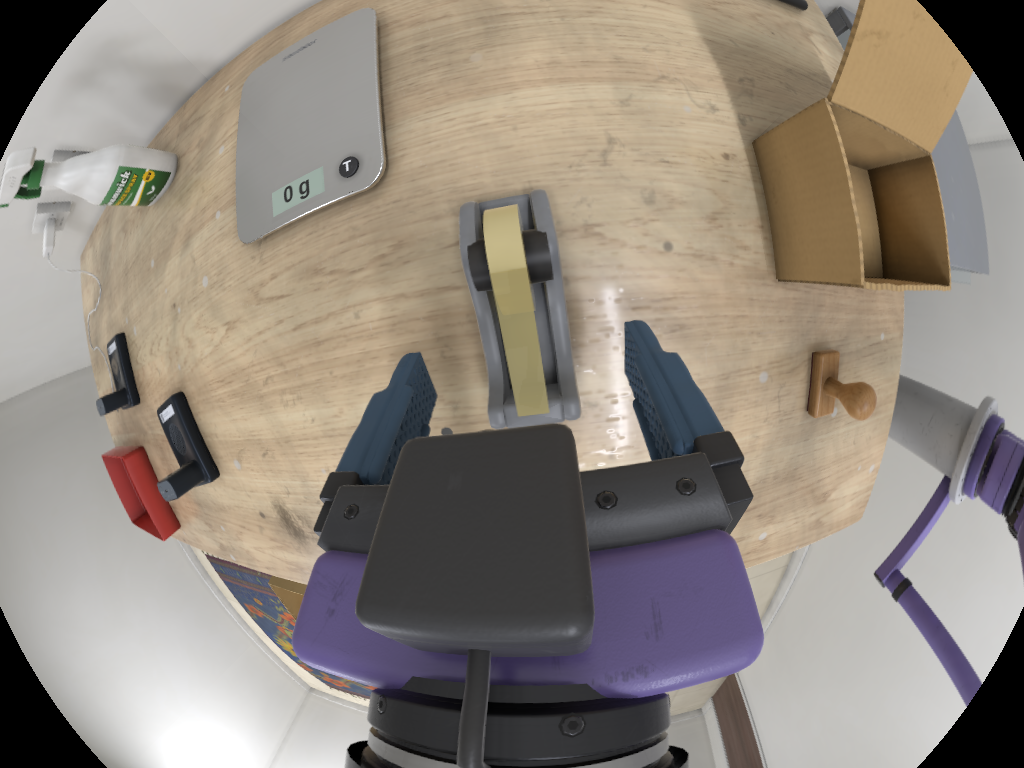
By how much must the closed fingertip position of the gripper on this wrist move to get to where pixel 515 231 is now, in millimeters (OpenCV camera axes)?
(-4, -67, 2)

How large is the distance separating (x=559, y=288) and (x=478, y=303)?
0.05 metres

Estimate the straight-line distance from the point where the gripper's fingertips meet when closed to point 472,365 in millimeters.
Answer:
104

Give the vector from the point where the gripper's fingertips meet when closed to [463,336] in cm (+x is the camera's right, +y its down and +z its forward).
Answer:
(-4.2, -2.5, 9.2)

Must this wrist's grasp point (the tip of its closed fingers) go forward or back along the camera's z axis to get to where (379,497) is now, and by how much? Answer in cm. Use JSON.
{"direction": "back", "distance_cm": 8.1}

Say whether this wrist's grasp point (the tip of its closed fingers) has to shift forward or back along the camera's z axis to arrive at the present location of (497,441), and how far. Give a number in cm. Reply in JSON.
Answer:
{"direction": "back", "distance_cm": 10.3}

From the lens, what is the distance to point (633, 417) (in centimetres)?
25.5

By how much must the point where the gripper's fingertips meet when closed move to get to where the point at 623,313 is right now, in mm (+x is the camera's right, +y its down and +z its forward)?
(76, -41, 76)

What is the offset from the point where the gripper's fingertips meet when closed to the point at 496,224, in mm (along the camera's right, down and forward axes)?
(-14, -73, 5)

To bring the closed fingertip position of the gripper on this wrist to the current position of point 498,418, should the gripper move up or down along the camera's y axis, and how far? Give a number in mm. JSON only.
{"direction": "down", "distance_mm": 32}

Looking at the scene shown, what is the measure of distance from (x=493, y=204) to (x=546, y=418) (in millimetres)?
143

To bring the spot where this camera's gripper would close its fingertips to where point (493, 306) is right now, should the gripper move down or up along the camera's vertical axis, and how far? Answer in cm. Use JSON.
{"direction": "up", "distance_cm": 3.8}

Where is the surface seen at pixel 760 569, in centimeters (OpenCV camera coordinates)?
(142.7, 106.5, 135.1)

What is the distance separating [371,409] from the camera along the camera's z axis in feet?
0.41

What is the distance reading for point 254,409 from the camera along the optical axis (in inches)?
11.53

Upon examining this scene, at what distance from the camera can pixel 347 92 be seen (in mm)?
180

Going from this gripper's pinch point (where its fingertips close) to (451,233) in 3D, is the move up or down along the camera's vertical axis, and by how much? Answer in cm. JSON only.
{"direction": "up", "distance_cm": 10.0}

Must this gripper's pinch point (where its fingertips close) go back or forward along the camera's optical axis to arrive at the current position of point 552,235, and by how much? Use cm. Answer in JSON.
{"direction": "forward", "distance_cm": 1.9}

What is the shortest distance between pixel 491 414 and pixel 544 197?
0.454ft

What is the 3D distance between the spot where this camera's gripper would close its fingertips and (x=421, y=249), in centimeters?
13.9
